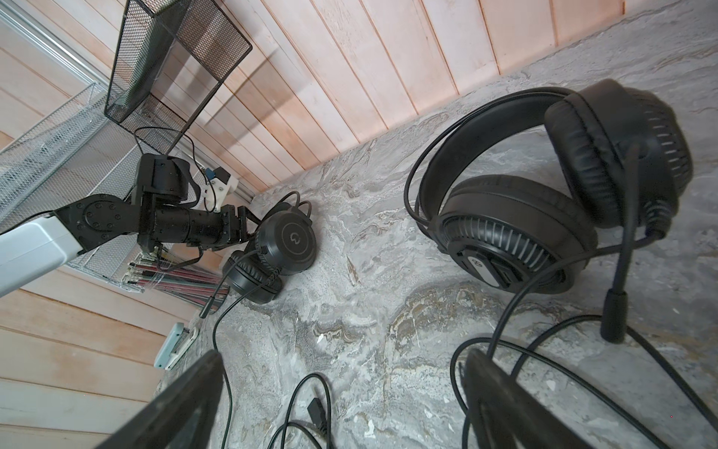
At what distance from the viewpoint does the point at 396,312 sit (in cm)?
28.3

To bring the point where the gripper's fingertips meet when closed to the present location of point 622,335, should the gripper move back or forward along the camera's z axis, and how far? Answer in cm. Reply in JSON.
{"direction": "forward", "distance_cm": 3.9}

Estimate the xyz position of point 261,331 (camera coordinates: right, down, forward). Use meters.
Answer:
(-0.134, 0.177, 0.424)

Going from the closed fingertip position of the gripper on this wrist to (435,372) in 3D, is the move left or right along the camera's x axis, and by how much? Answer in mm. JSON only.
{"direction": "right", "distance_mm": 86}

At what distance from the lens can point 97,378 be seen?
0.574 metres

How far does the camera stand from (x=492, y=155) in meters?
0.314

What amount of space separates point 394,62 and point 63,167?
759 mm

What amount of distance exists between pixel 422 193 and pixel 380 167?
0.171 meters

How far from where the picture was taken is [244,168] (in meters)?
0.804

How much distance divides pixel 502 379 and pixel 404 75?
480 millimetres

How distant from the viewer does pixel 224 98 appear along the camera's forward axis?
61.2 cm

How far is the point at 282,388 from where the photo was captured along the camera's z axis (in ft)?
1.084

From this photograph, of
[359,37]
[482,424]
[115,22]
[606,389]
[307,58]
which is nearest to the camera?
[482,424]

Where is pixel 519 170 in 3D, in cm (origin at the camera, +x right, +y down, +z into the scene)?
(19.9, -5.1, 27.8)

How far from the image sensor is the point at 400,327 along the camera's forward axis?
0.887 feet

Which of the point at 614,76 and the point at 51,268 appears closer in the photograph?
the point at 614,76

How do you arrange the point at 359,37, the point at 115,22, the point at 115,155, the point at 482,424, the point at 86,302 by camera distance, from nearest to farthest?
the point at 482,424
the point at 359,37
the point at 115,22
the point at 86,302
the point at 115,155

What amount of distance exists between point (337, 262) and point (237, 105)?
0.468 m

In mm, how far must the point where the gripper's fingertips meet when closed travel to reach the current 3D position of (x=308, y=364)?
265

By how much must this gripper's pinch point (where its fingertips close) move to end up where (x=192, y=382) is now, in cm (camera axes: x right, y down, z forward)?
(-4.2, -0.6, -2.2)

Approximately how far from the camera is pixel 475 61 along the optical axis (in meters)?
0.406

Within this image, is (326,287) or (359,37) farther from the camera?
(359,37)

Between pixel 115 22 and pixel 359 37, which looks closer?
pixel 359 37

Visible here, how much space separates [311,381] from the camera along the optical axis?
30.8 centimetres

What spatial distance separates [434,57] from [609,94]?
0.318m

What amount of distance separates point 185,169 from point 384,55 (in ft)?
1.267

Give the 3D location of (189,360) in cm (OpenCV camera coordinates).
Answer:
(-32.2, 28.1, 53.5)
